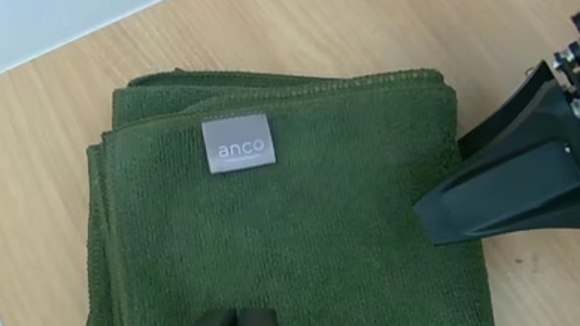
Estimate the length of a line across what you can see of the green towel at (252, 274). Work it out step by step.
Physical span: about 19.1 cm
Endpoints: (88, 261), (488, 294)
Span in the image = sqrt((488 - 88)^2 + (294 - 261)^2) = 401 px
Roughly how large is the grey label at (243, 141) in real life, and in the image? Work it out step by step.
Physical span: about 3.1 cm
Endpoints: (207, 148), (270, 137)
Span in the image = sqrt((270 - 207)^2 + (148 - 137)^2) = 64 px
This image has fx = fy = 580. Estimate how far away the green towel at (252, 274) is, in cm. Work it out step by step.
Distance from the camera = focal length * physical span / span in the image = 580 * 19.1 / 401 = 27.6 cm
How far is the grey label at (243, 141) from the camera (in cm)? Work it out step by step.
Distance from the camera = focal length * physical span / span in the image = 580 * 3.1 / 64 = 28.1 cm
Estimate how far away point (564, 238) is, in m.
0.298
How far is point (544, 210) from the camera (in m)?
0.210
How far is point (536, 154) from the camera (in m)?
0.207
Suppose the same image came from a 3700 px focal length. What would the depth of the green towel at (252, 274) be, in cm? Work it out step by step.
Distance from the camera = focal length * physical span / span in the image = 3700 * 19.1 / 401 = 176.2 cm
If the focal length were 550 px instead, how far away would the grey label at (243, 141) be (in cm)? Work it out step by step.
Distance from the camera = focal length * physical span / span in the image = 550 * 3.1 / 64 = 26.6 cm
